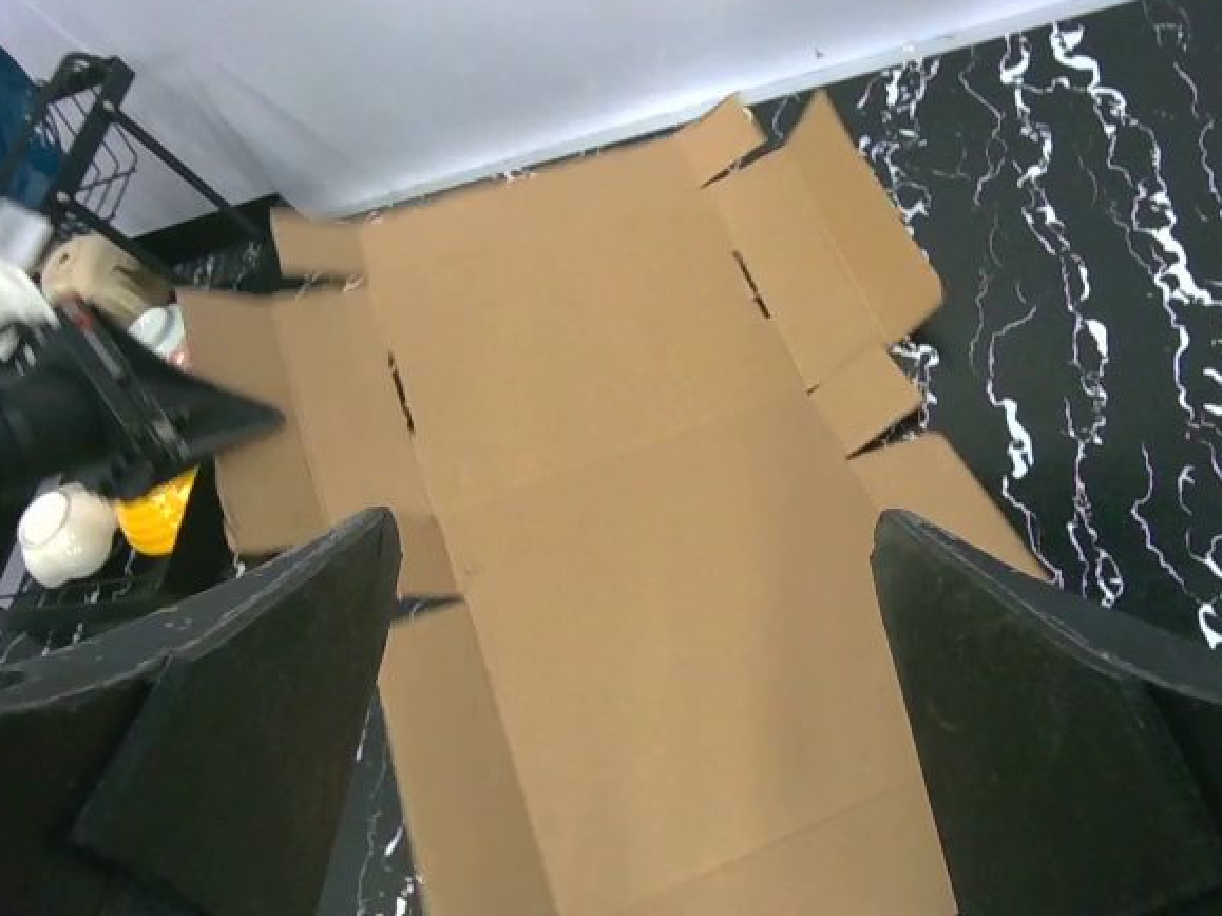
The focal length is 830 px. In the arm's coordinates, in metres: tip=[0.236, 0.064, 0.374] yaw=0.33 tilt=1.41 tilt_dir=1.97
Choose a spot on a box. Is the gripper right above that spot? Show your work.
Box: pixel (606, 376)
Spot straight below the gripper: (901, 770)
Gap right in the image ≈ -0.143 m
Gap up in the image ≈ 0.242 m
Image right, in the arm's axes = (cos(yaw), sin(yaw)) = (cos(0.33), sin(0.33)) = (0.946, 0.324)
Image up, in the arm's axes = (-sin(yaw), cos(yaw)) = (-0.324, 0.946)
Move = gap right * image right + gap up * image up = -0.143 * (0.946, 0.324) + 0.242 * (-0.324, 0.946) = (-0.214, 0.183) m
Target = tip + move = (0.236, 0.064) + (-0.214, 0.183) = (0.022, 0.247) m
Distance to move = sqrt((-0.214)^2 + 0.183^2) = 0.282 m
Lined up (within 0.02 m)? 0.282 >= 0.02, so no
